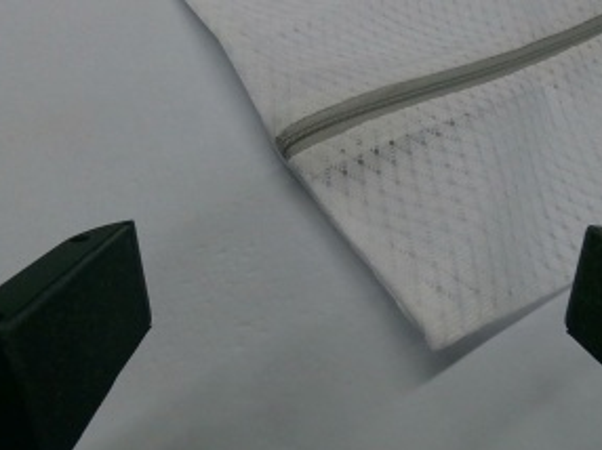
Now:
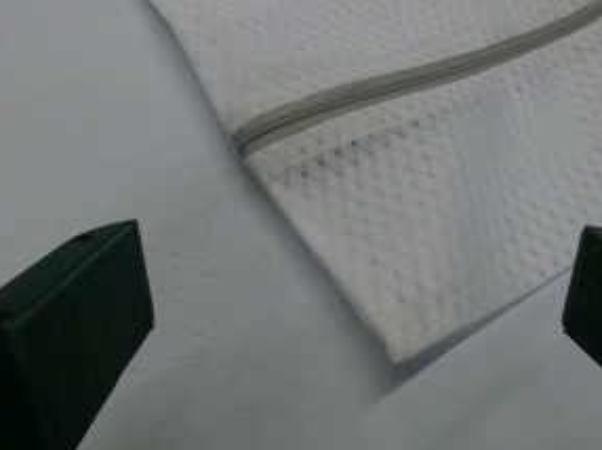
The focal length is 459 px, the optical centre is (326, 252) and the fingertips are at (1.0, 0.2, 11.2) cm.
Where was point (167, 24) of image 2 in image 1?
[214, 37]
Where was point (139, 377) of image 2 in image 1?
[191, 364]
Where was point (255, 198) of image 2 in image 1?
[299, 197]
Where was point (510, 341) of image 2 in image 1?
[548, 332]
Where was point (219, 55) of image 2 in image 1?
[263, 64]
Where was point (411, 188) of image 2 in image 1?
[448, 184]
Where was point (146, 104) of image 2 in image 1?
[195, 111]
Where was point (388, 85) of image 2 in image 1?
[423, 87]
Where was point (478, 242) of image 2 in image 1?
[515, 236]
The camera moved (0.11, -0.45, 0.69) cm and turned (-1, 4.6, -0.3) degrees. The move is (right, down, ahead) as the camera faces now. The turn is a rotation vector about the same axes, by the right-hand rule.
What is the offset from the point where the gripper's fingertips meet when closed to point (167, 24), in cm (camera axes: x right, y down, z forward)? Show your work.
Same point in image 1: (214, 37)
Lens distortion: small
With the camera's turn undone = (214, 37) rotated by (1, -4.6, 0.3) degrees = (174, 21)
Parallax in x = 174 - 167 = 7 px, too small to triangulate
Depth by eye ≈ 19.3 cm
Right of the camera ≈ -6.8 cm
Down from the camera ≈ -9.7 cm
From the fingertips = (right, down, depth) - fingertips = (-6.8, -9.7, 19.3) - (1.0, 0.2, 11.2) = (-7.8, -9.9, 8.1) cm
Between the fingers? no
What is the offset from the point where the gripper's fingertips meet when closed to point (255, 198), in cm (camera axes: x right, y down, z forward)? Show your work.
Same point in image 1: (299, 197)
Lens distortion: small
With the camera's turn undone = (299, 197) rotated by (1, -4.6, 0.3) degrees = (262, 188)
Parallax in y = 188 - 198 = -10 px
Pixels from centre = 188 - 252 = -64 px
Depth = (focal length * move down - pixels from centre * move ahead) / parallax = (459 * (-0.45) - (-64) * 0.69) / (-10) = (-206.55 - (-44.16)) / (-10) = -162.39 / (-10) = 16.2 cm
Right of the camera = (x - centre x) * depth / focal length = (255 - 326) * 16.2 / 459 = -2.5 cm
Down from the camera = (y - centre y) * depth / focal length = (198 - 252) * 16.2 / 459 = -1.9 cm
From the fingertips = (right, down, depth) - fingertips = (-2.5, -1.9, 16.2) - (1.0, 0.2, 11.2) = (-3.5, -2.1, 5.0) cm
Between the fingers? no
